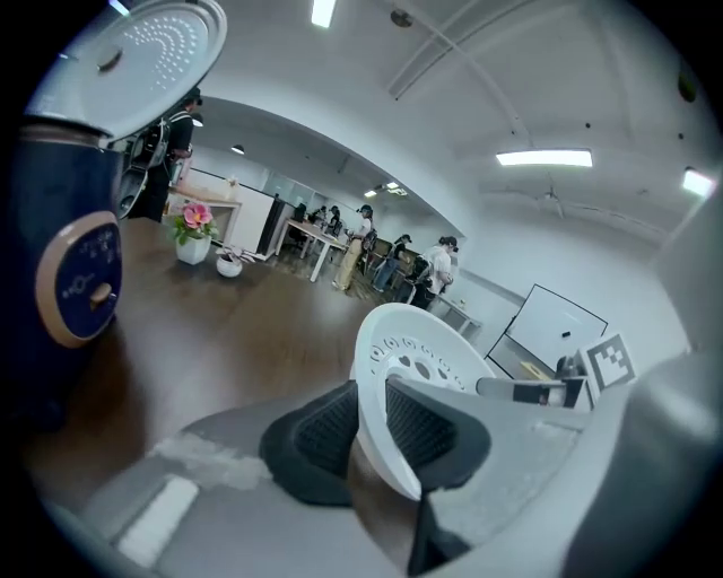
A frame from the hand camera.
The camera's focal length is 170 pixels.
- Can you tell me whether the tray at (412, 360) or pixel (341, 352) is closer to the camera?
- The tray at (412, 360)
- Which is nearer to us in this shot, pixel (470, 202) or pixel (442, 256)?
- Pixel (442, 256)
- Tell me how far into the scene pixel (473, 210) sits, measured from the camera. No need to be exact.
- Around 3.0 m
